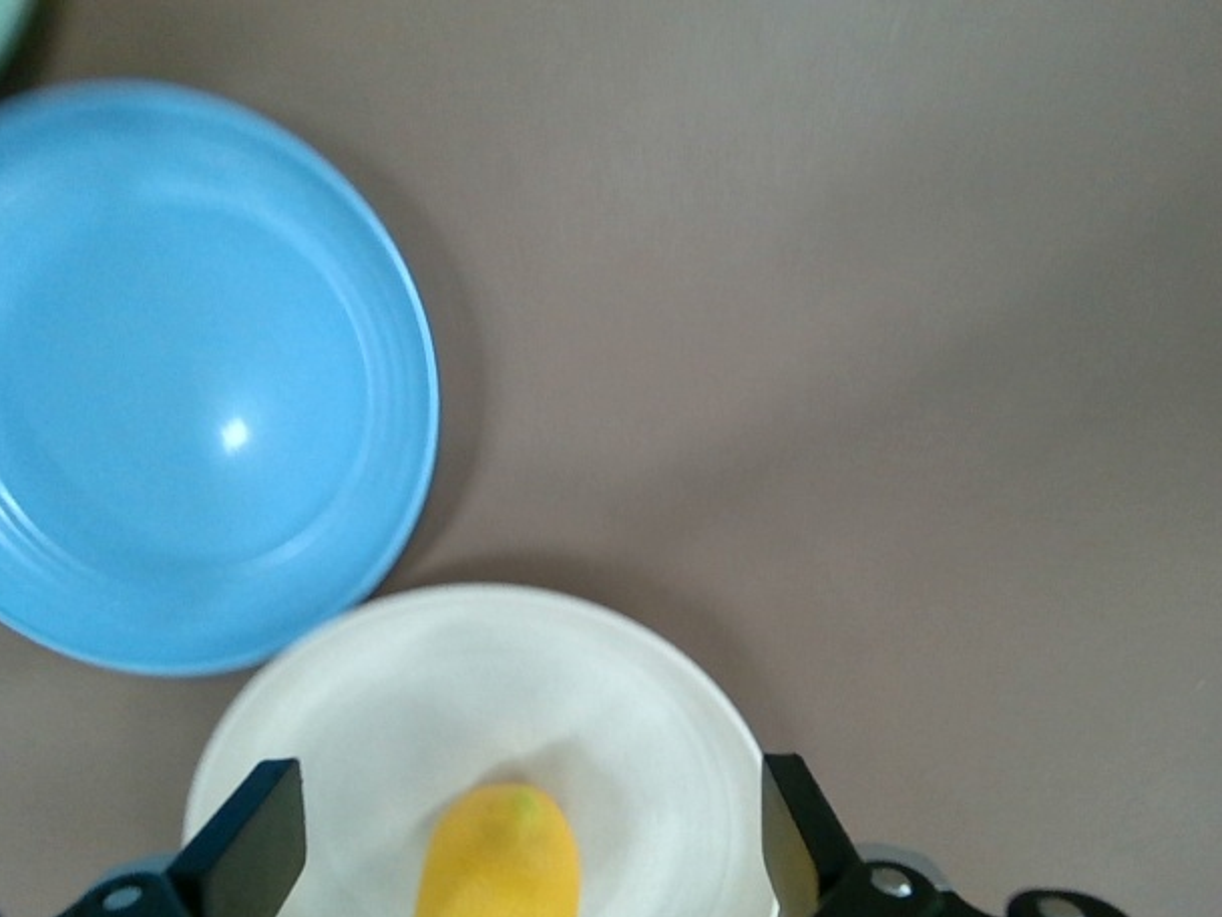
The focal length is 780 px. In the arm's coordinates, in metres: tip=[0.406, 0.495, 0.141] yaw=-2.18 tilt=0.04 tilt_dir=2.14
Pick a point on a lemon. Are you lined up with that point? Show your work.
Lemon: at (501, 873)
Spot straight below the gripper: (555, 602)
Offset right in the picture ≈ -0.017 m
Offset up in the picture ≈ -0.080 m
Picture right, in the arm's axes = (cos(yaw), sin(yaw)) = (cos(-2.18), sin(-2.18)) = (-0.572, -0.820)
Picture up, in the arm's axes = (-sin(yaw), cos(yaw)) = (0.820, -0.572)
Move = offset right × picture right + offset up × picture up = -0.017 × (-0.572, -0.820) + (-0.080) × (0.820, -0.572) = (-0.056, 0.060) m
Goal = tip + move = (0.406, 0.495) + (-0.056, 0.060) = (0.350, 0.555) m
Length of the move = √((-0.056)² + 0.060²) = 0.082 m
Lined up (within 0.02 m)? 0.082 ≥ 0.02, so no
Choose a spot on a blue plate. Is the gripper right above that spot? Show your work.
Blue plate: at (187, 411)
Spot straight below the gripper: (555, 602)
Offset right in the picture ≈ -0.131 m
Offset up in the picture ≈ 0.069 m
Picture right, in the arm's axes = (cos(yaw), sin(yaw)) = (cos(-2.18), sin(-2.18)) = (-0.572, -0.820)
Picture up, in the arm's axes = (-sin(yaw), cos(yaw)) = (0.820, -0.572)
Move = offset right × picture right + offset up × picture up = -0.131 × (-0.572, -0.820) + 0.069 × (0.820, -0.572) = (0.132, 0.068) m
Goal = tip + move = (0.406, 0.495) + (0.132, 0.068) = (0.538, 0.563) m
Length of the move = √(0.132² + 0.068²) = 0.148 m
Lined up (within 0.02 m)? 0.148 ≥ 0.02, so no
